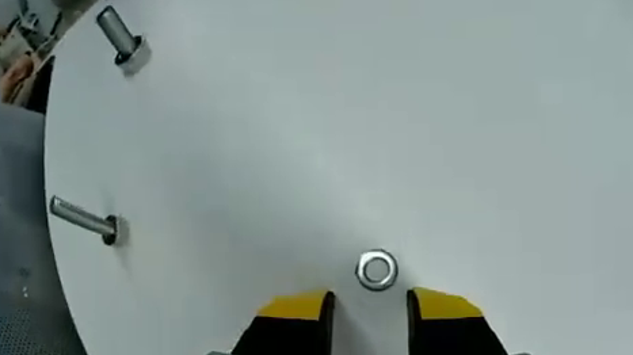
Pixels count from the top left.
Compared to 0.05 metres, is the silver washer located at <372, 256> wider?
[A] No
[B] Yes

[A] No

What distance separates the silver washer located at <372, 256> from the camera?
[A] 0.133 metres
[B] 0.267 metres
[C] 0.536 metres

[A] 0.133 metres

